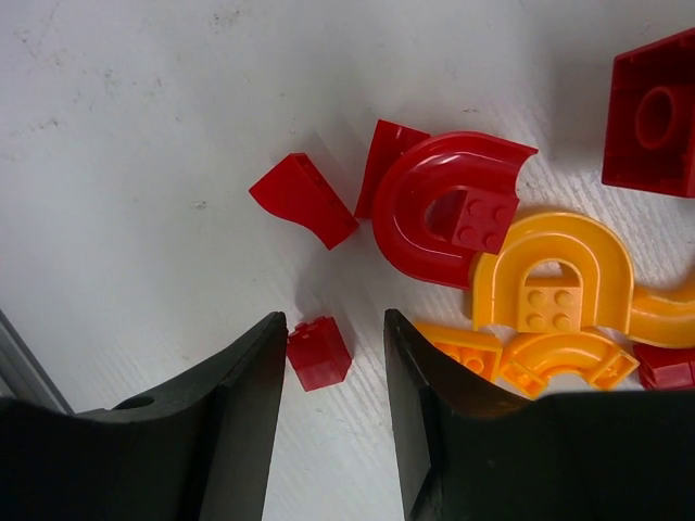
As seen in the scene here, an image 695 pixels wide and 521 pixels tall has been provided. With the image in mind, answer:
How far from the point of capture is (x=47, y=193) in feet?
0.559

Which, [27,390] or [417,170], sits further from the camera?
[27,390]

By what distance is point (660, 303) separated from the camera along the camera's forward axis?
0.131 metres

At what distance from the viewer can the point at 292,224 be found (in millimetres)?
154

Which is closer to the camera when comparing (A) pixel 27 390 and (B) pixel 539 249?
(B) pixel 539 249

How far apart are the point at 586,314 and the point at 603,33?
8.4 cm

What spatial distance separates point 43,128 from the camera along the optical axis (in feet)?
0.534

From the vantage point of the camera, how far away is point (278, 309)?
0.539 feet

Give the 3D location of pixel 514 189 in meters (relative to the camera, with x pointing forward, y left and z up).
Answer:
(0.123, -0.047, 0.021)

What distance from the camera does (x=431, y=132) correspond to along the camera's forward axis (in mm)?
136

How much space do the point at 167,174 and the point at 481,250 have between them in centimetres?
11.4

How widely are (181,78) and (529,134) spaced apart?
0.384 ft

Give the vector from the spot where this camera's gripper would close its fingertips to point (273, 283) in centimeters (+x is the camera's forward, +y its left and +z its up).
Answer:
(1.3, 2.4, 1.2)

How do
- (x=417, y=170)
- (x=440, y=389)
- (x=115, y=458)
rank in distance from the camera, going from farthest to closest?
1. (x=417, y=170)
2. (x=440, y=389)
3. (x=115, y=458)

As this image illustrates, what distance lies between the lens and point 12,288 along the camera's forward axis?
18.7 centimetres

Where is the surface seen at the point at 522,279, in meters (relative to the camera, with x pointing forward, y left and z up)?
(0.135, -0.055, -0.005)

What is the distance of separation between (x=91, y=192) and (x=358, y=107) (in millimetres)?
110

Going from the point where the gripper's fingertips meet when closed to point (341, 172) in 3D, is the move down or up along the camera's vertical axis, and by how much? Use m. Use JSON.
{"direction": "up", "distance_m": 0.050}

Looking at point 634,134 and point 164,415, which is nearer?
point 164,415

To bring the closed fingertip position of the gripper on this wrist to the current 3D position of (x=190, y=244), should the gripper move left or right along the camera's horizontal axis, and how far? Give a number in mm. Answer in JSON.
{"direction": "left", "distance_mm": 56}

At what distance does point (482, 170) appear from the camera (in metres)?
0.120

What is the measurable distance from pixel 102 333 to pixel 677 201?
21.9 centimetres

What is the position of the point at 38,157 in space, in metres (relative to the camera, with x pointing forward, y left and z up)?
(0.167, 0.122, 0.042)

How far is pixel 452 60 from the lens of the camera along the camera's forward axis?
0.130 meters

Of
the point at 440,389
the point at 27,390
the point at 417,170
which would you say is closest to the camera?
the point at 440,389

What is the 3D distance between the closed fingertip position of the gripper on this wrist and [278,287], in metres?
0.027
